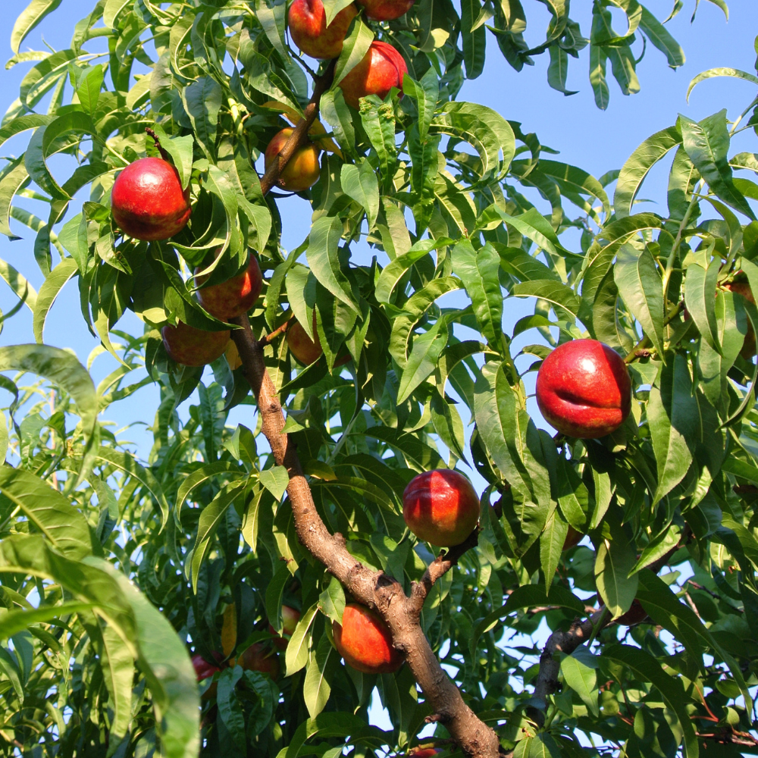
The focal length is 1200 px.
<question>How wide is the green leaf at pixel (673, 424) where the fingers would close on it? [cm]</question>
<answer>3 centimetres</answer>
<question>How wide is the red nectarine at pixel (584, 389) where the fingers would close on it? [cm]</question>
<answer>7 centimetres</answer>
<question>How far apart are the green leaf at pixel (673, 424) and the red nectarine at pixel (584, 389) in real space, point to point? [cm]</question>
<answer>7 centimetres</answer>
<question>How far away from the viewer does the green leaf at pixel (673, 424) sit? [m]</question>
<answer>0.80 metres</answer>
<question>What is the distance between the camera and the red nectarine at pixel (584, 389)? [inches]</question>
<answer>33 inches</answer>
